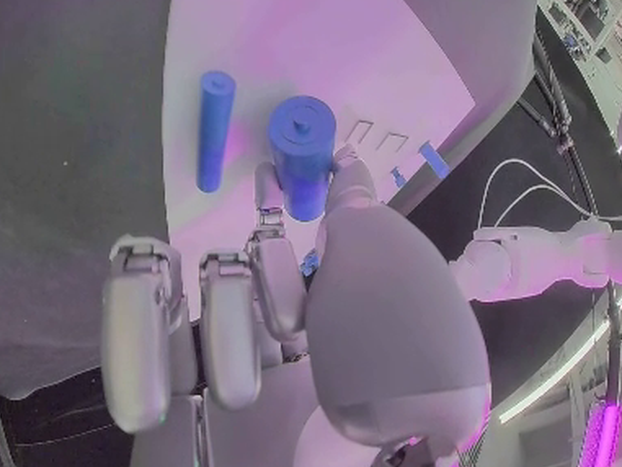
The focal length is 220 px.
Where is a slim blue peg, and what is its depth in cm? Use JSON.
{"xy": [213, 131], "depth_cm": 8.0}
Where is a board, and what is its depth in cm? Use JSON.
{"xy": [325, 20], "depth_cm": 8.2}
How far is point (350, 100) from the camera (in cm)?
13.3
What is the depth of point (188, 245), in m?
0.154
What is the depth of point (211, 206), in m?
0.138
